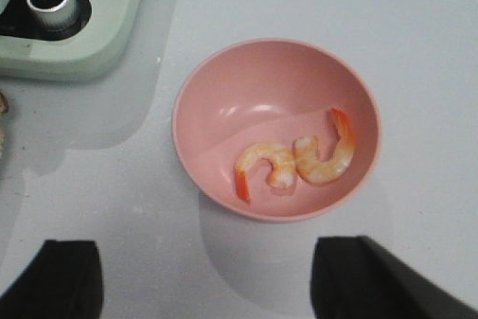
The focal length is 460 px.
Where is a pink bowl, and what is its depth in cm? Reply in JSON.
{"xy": [266, 89], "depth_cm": 36.1}
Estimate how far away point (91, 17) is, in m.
0.352
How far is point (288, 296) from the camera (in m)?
0.316
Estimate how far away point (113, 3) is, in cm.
35.8
